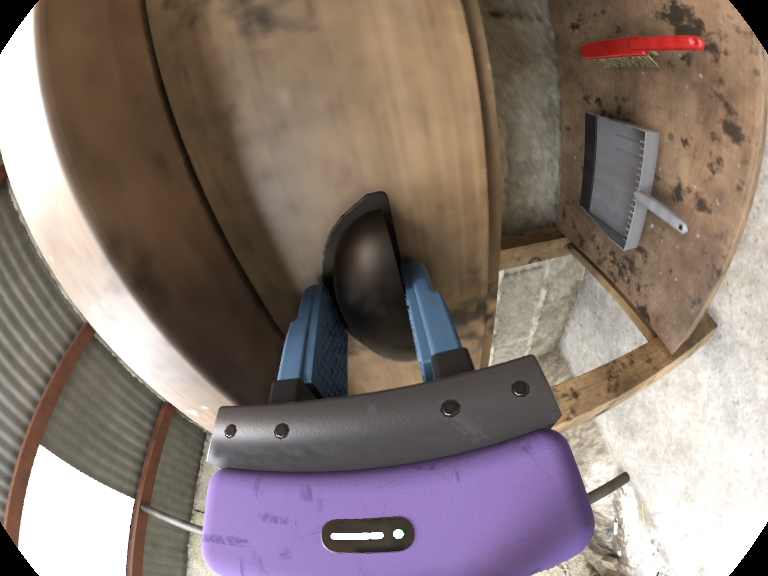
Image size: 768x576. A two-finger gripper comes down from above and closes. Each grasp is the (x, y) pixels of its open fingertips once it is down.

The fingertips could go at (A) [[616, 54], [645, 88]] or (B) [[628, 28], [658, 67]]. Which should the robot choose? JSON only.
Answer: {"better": "B", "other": "finger_hits_object"}

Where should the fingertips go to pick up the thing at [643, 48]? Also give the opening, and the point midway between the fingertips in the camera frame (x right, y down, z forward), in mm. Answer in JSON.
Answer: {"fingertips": [[638, 33], [643, 64]], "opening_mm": 57, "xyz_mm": [407, -379, 156]}

